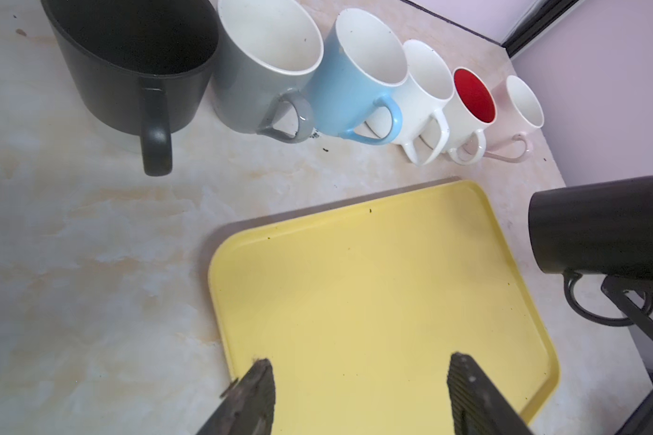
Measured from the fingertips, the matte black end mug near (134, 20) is 27 centimeters away.
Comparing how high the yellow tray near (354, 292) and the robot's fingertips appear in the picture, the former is higher.
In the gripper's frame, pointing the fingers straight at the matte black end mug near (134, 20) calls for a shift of 16 centimeters to the left and 9 centimeters up.
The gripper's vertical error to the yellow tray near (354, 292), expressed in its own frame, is 12 centimeters down.
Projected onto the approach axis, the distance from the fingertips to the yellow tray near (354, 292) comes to 17 centimeters.
